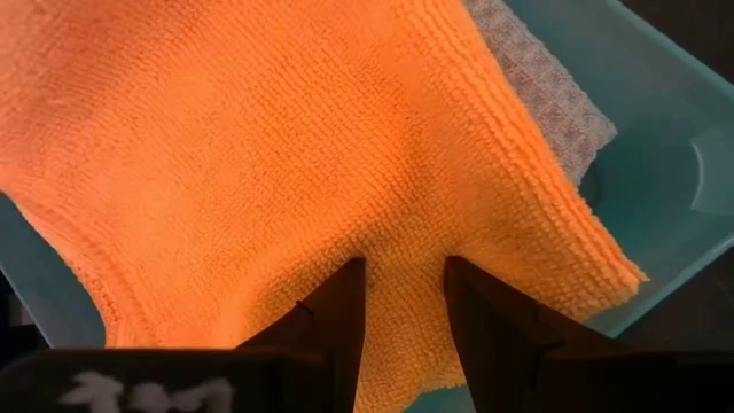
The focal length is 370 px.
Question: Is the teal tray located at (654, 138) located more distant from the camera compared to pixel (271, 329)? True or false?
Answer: true

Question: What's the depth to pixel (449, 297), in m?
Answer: About 0.099 meters.

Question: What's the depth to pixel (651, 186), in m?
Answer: Looks like 0.132 meters.

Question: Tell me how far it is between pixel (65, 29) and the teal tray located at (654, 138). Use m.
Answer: Just about 0.197 meters.

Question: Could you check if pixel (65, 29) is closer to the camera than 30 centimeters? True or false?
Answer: true

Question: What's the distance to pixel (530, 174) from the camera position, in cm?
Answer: It's 8.2 centimeters away.

